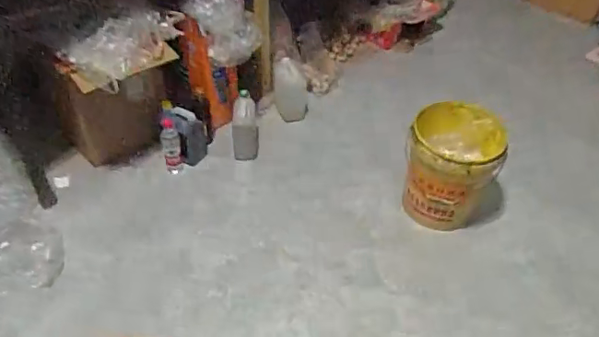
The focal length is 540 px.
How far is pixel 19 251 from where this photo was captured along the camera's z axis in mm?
1776

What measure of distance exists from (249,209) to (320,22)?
40.45 inches

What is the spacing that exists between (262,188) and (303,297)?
20.19 inches

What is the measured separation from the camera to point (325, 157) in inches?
85.89

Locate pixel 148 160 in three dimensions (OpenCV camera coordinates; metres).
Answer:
(-0.588, -0.031, 2.094)

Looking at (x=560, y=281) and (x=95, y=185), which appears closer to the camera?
(x=560, y=281)

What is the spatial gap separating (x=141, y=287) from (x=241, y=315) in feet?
1.133

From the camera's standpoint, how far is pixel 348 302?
5.691 feet

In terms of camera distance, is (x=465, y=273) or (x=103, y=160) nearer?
(x=465, y=273)

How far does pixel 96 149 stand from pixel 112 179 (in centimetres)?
14.0

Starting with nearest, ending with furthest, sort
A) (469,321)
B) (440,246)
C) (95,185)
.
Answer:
(469,321), (440,246), (95,185)

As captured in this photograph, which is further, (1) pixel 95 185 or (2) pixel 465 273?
(1) pixel 95 185

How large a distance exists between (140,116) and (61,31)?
1.390 feet

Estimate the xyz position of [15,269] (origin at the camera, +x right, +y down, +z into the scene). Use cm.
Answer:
(-92.2, 32.7, 174.1)

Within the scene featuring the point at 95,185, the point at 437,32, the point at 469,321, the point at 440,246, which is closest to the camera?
the point at 469,321

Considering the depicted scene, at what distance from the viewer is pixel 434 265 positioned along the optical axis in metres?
1.827

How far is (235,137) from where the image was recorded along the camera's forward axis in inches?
84.24

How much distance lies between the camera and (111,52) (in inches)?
68.99

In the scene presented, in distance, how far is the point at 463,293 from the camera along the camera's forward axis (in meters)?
1.754

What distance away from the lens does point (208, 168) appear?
6.898 feet

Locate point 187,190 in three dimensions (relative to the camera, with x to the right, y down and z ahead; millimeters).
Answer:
(-430, 83, 2062)

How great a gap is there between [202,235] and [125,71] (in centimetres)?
62.1

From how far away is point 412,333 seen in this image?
166.5cm
